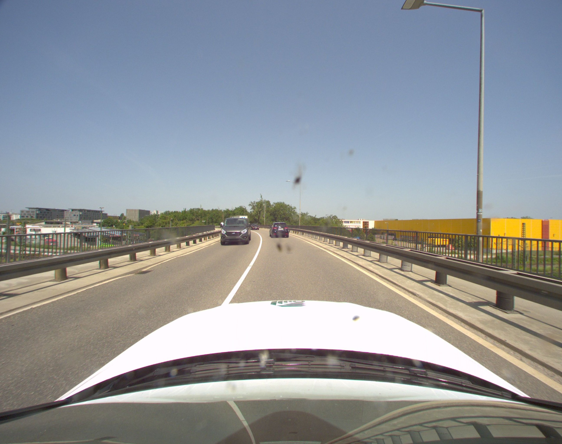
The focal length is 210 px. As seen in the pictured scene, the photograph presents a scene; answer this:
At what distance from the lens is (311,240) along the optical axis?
652 inches

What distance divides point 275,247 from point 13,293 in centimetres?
1005

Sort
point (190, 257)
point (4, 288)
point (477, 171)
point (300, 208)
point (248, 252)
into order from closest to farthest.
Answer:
point (4, 288)
point (477, 171)
point (190, 257)
point (248, 252)
point (300, 208)

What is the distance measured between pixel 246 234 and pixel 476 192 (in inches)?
513

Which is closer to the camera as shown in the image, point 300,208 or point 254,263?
point 254,263

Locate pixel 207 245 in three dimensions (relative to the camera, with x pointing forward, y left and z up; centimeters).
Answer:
(1474, 541, -174)

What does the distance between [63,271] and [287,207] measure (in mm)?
64567

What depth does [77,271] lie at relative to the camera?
6.37 meters

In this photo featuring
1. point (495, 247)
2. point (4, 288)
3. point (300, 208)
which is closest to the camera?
point (4, 288)

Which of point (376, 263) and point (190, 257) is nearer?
point (376, 263)

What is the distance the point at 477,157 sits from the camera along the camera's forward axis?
275 inches

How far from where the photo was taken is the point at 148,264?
26.1 feet

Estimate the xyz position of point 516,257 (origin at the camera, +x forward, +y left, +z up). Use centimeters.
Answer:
(557, -613, -96)

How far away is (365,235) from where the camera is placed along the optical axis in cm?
1479

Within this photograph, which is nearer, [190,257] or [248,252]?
[190,257]

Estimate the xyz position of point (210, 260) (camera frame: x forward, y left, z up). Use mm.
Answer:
(8739, 3077, -1649)

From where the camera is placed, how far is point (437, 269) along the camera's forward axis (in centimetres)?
436

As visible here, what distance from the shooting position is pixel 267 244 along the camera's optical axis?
1513cm

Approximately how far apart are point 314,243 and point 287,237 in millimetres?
6605

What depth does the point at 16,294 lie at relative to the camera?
14.5 ft

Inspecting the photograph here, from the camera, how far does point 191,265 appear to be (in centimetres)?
787

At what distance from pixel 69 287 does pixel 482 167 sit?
489 inches

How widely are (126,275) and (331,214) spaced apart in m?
72.4
